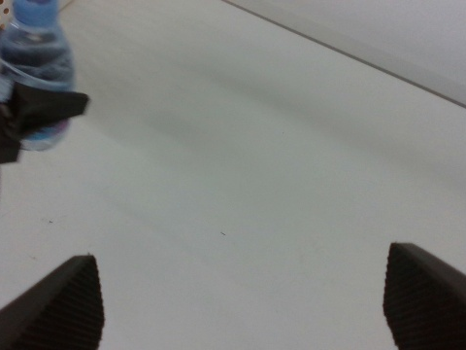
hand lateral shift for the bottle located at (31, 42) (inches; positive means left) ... 6.1
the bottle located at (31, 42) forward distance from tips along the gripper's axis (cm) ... 25.0
